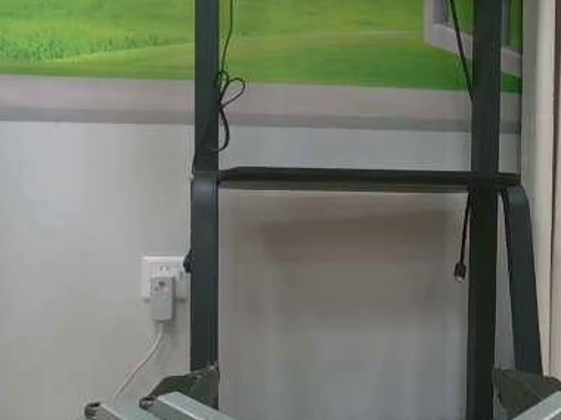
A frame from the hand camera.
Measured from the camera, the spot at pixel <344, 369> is 1153 mm away.
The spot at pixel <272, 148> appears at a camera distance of 1145 mm.
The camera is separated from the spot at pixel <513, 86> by 1170 mm.
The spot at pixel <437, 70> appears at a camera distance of 1162 mm.
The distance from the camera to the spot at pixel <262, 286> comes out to 1143 mm.
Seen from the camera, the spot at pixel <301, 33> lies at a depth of 1146 mm.
